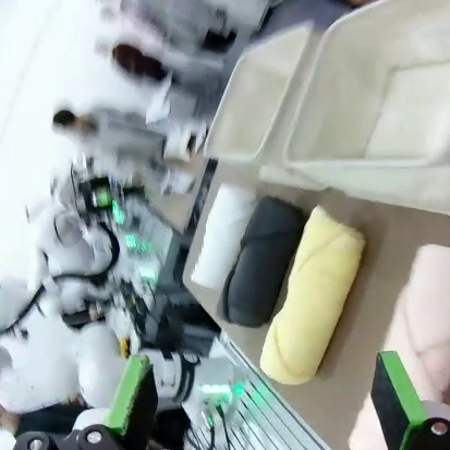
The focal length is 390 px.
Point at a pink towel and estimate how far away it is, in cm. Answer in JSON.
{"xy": [439, 306], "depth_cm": 31.5}
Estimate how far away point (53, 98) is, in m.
4.100
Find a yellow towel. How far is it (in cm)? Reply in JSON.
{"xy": [328, 257], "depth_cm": 47.1}
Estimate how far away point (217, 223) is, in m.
0.779
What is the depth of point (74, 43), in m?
3.917
